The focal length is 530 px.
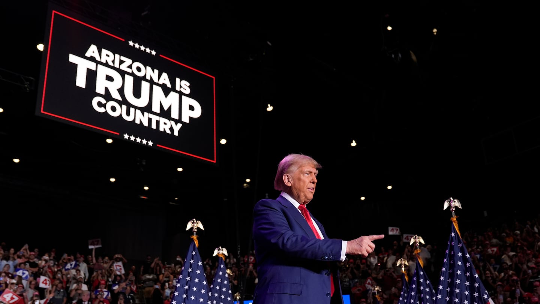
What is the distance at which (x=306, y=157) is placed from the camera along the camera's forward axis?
2.88 metres

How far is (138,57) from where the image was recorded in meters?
7.64

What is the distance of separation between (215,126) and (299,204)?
542 centimetres

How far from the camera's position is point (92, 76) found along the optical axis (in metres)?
6.87

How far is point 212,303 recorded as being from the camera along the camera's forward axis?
23.5 ft

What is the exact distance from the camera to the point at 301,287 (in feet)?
7.99

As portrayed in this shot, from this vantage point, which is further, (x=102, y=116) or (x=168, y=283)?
(x=168, y=283)

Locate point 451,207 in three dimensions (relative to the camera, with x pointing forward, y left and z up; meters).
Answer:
(6.21, -2.12, -0.65)

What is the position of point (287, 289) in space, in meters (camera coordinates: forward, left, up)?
(2.42, -0.08, -0.63)

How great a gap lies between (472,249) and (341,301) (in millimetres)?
11656

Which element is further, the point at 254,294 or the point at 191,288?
the point at 191,288

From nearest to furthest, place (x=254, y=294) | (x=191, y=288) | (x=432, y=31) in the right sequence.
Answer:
(x=254, y=294)
(x=191, y=288)
(x=432, y=31)

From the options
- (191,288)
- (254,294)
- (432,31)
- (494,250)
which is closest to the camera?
(254,294)

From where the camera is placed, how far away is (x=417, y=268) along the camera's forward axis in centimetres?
721

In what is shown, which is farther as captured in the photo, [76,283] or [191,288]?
[76,283]

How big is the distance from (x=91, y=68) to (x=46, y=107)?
913 mm

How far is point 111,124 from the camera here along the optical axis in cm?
671

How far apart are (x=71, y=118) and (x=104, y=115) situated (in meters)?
0.41

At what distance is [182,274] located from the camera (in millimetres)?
6738

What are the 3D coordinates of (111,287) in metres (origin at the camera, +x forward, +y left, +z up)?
(12.81, 3.81, -3.26)

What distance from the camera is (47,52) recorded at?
6645 mm

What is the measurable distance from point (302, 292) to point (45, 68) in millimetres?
5278

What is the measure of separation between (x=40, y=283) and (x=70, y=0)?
640 cm
